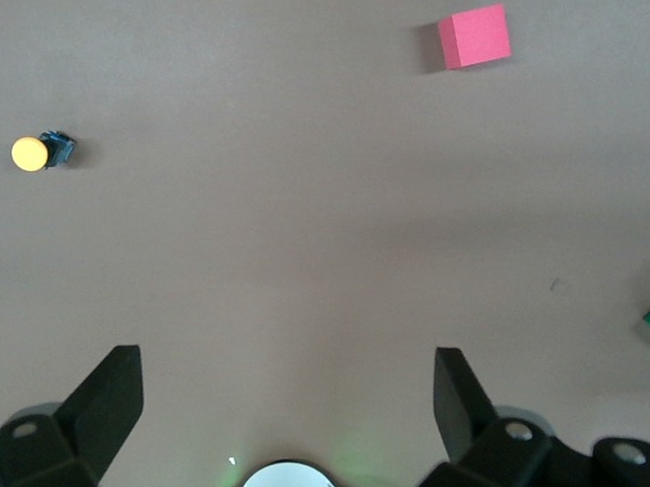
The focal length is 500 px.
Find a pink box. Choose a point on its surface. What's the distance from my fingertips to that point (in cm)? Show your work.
Where the fingertips would meet: at (287, 376), depth ≈ 16.4 cm
Pink box: at (473, 35), depth ≈ 56.4 cm
Ahead = object depth - fingertip depth = 56.4 - 16.4 = 40.0 cm
Right of the fingertips ≈ 18.6 cm
Down from the fingertips ≈ -23.6 cm
Total distance = sqrt(ahead^2 + right^2 + down^2) = sqrt(40.0^2 + 18.6^2 + (-23.6)^2) = 50.0 cm
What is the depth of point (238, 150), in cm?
64.0
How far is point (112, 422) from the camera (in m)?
0.130
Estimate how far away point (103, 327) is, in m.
0.679
